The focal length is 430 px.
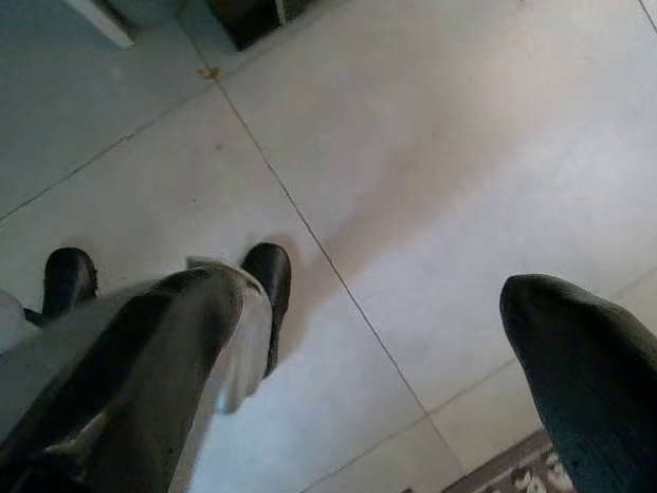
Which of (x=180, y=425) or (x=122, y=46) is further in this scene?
(x=122, y=46)

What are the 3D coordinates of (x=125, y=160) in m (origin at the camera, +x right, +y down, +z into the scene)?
(-0.294, -0.124, 0.615)

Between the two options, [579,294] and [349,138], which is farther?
[349,138]

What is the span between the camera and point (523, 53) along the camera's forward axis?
0.627 metres

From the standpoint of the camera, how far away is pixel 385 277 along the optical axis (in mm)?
636

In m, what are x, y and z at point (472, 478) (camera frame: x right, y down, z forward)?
(0.228, 0.367, 0.672)

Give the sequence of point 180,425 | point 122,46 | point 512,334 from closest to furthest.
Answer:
point 180,425
point 512,334
point 122,46

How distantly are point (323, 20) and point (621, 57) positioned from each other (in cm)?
45.3

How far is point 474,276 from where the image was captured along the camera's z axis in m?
0.642

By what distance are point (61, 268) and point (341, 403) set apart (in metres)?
0.454

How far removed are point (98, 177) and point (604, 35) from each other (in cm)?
78.0

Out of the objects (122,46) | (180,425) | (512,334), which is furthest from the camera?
(122,46)

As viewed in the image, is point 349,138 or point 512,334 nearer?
point 512,334

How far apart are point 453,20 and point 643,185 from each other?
0.397 metres

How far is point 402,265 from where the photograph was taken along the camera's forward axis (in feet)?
2.086

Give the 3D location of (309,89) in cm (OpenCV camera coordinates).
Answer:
(-2.7, -22.7, 61.4)

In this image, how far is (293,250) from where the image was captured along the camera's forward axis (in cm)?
62.5

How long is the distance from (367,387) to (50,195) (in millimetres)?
551

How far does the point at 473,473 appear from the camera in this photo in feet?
2.208

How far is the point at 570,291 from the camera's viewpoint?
0.272 ft

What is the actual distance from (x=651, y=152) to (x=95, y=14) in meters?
0.821

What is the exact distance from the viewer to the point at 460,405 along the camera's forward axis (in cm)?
65.4

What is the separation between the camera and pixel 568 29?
0.626m
